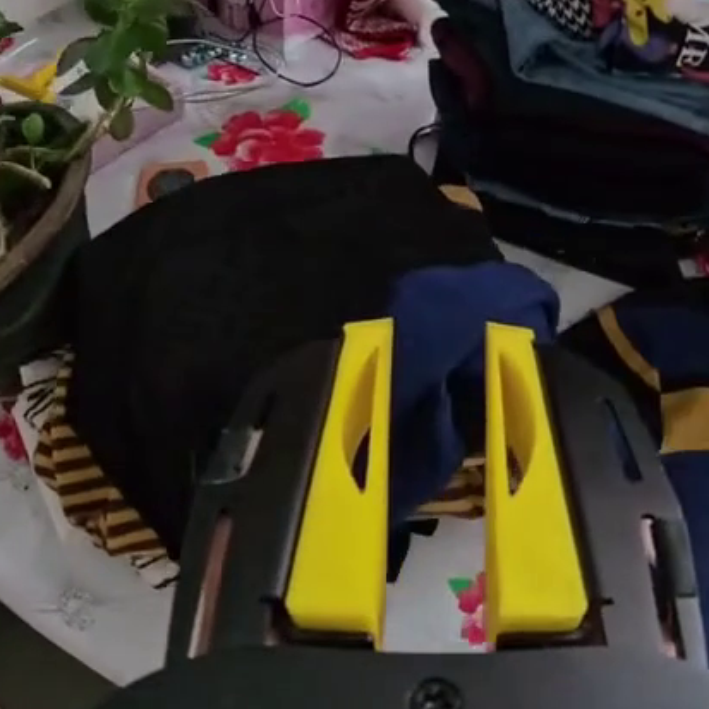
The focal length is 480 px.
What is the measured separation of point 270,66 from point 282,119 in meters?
0.137

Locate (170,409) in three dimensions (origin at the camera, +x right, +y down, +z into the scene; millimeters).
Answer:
(-96, 29, 243)

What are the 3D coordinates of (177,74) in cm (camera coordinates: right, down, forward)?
(-27.4, -39.7, 61.7)

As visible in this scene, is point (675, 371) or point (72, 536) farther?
point (675, 371)

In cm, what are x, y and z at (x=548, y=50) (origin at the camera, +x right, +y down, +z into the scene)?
(15.5, -25.8, 33.3)

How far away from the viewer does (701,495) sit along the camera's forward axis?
387 mm

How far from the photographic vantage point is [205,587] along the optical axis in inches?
2.72

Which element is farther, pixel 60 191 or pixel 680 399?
pixel 680 399

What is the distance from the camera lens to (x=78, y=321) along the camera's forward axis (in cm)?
30.0

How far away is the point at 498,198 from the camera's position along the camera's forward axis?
1.637ft

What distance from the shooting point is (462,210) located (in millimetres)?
336

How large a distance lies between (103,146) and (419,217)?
16.14 inches

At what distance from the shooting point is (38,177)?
26.7cm

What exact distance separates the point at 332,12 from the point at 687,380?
2.542ft

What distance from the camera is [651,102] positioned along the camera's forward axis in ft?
1.146

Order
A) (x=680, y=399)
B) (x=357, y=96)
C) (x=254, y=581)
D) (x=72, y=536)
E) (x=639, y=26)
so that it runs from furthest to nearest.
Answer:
(x=357, y=96)
(x=680, y=399)
(x=72, y=536)
(x=639, y=26)
(x=254, y=581)

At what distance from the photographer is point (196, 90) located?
23.73 inches

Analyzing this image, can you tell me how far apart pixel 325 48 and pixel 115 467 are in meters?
0.700

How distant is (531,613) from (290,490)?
0.043m

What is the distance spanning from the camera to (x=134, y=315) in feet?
0.902

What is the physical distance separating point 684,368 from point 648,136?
0.867ft

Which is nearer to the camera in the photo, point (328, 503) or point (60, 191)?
point (328, 503)

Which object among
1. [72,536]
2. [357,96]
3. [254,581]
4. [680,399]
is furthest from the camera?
[357,96]
